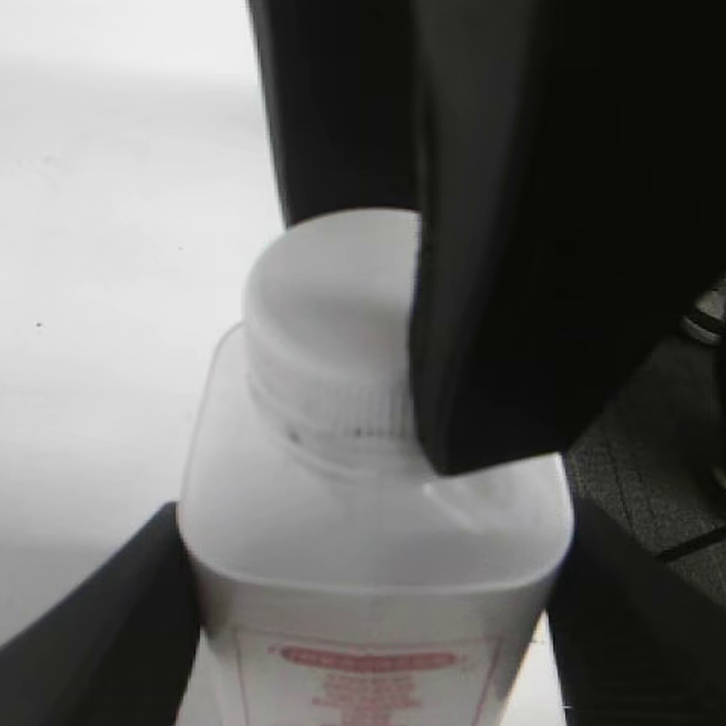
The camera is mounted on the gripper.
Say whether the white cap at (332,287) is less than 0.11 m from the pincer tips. Yes
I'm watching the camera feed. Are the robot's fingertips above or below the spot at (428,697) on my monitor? Above
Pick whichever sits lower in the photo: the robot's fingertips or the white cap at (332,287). The robot's fingertips
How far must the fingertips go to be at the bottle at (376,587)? 0.023 m
